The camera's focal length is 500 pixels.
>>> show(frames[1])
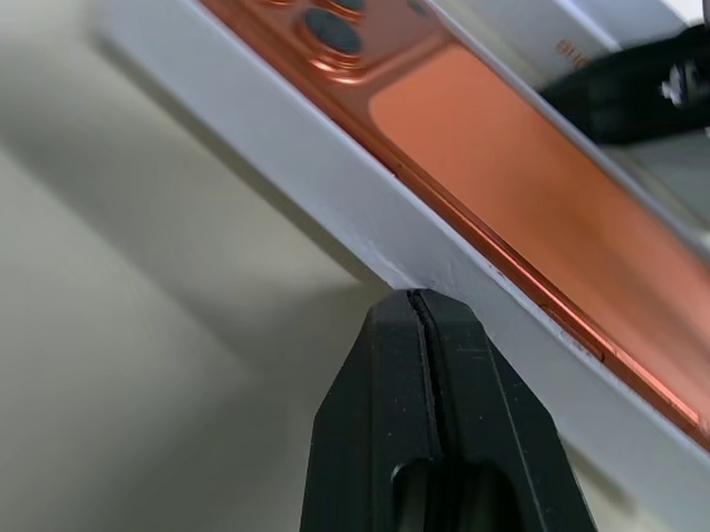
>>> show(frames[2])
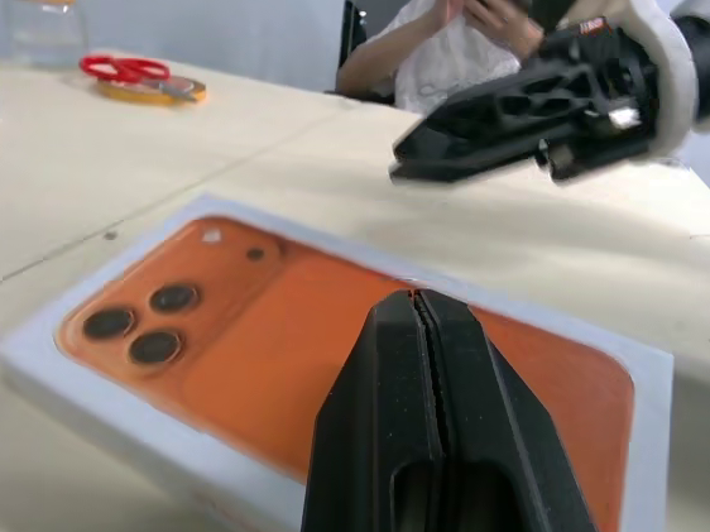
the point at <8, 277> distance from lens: 8.6 inches
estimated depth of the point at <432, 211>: 13.4 inches
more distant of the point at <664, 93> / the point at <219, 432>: The point at <664, 93>
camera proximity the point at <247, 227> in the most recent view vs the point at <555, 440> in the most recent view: The point at <555, 440> in the most recent view
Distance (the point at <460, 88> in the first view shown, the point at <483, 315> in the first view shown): 2.6 inches
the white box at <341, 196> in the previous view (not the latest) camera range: 3.9 inches
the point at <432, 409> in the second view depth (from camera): 2.5 inches
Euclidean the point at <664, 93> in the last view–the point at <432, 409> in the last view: 7.8 inches
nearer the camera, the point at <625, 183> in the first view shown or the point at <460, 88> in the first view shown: The point at <460, 88> in the first view shown
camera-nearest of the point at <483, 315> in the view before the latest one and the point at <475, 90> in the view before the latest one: The point at <483, 315> in the view before the latest one
